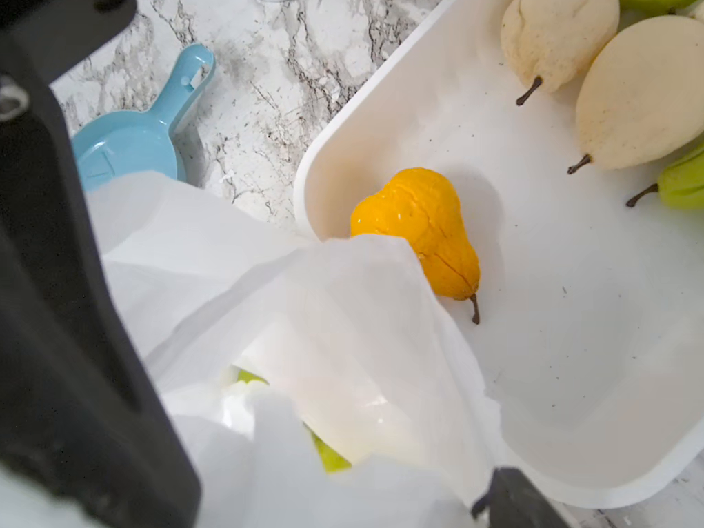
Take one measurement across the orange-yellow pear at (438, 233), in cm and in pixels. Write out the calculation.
Real size ≈ 7.6 cm
Endpoints: (378, 192), (479, 262)
Apparent size = √((479 − 378)² + (262 − 192)²) = 123 px
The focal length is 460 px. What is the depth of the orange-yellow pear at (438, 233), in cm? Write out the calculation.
Distance from the camera = focal length × real size ÷ apparent size = 460 × 7.6 ÷ 123 = 28.4 cm
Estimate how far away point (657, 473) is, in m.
0.207
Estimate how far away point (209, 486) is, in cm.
8.2
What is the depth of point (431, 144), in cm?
35.0
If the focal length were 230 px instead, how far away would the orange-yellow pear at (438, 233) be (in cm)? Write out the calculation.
Distance from the camera = focal length × real size ÷ apparent size = 230 × 7.6 ÷ 123 = 14.2 cm
